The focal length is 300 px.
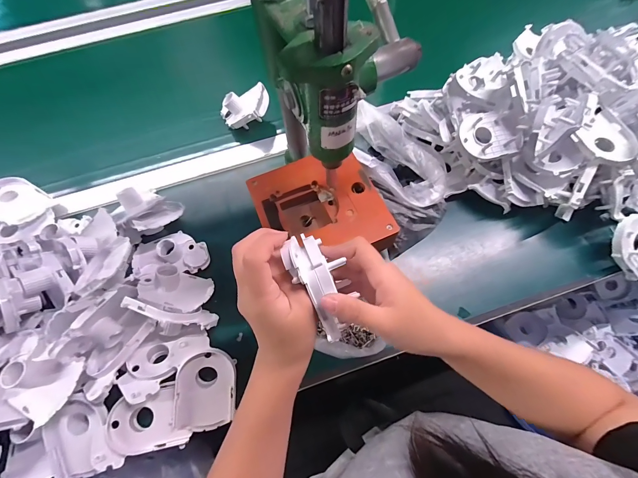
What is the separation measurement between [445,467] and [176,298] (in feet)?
1.072

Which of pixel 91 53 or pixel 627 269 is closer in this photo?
pixel 627 269

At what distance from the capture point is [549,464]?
0.720 ft

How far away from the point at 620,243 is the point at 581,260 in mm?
61

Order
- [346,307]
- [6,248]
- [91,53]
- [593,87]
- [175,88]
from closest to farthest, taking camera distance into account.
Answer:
[346,307] → [6,248] → [593,87] → [91,53] → [175,88]

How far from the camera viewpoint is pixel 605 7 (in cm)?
65.9

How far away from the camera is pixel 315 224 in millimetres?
406

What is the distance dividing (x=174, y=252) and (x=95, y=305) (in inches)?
4.35

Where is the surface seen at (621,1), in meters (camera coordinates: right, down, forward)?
(0.643, -0.505, 0.640)

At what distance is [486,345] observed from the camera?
0.261m

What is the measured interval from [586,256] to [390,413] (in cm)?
35.8

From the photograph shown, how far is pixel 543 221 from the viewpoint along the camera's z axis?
43.7 centimetres

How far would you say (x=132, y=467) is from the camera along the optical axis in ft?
1.273

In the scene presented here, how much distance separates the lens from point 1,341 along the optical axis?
13.98 inches

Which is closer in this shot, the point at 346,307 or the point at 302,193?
the point at 346,307

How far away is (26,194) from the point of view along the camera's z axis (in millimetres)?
451

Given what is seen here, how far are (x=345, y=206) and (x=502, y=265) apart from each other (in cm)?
22.6

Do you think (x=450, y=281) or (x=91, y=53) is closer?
(x=450, y=281)

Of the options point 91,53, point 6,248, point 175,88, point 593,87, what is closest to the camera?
point 6,248

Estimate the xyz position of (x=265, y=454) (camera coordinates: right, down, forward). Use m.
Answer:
(-0.047, 0.189, 0.264)

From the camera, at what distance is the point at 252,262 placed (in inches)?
8.56

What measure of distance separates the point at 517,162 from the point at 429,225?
14.1 cm

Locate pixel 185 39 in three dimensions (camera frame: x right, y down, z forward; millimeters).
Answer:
(-429, -640, 964)
